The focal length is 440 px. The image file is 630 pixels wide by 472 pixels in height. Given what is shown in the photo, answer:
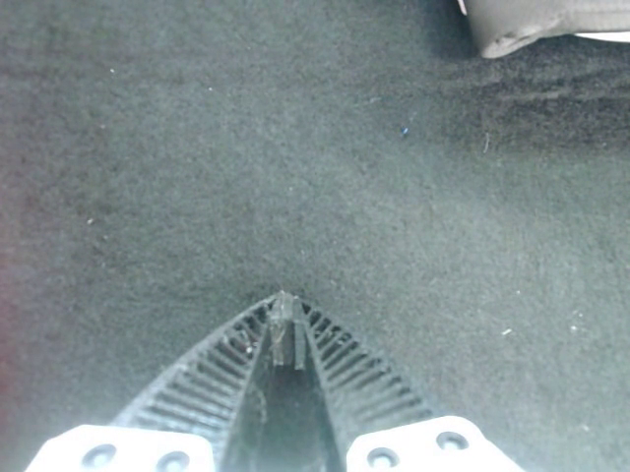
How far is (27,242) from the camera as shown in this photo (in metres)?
0.135

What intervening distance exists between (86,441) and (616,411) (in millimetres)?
139

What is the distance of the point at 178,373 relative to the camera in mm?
97

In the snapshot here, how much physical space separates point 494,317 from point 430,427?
0.063 meters

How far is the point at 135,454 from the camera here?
0.073m

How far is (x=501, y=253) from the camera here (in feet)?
0.456

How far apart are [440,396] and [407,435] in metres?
0.056

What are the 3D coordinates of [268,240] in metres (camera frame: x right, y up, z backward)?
(-0.019, -0.001, -0.137)

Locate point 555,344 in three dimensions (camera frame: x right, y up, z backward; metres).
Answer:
(0.068, -0.033, -0.134)

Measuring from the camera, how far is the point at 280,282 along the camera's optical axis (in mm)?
135

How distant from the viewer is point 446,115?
0.484 feet

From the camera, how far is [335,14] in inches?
6.08

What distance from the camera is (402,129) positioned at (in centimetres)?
14.6

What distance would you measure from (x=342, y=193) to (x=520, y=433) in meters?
0.088

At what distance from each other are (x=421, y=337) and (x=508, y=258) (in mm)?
37

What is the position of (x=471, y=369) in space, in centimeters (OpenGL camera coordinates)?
(4.2, -3.9, -13.2)

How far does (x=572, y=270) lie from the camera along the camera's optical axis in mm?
139

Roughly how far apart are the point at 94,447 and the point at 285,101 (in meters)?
0.111
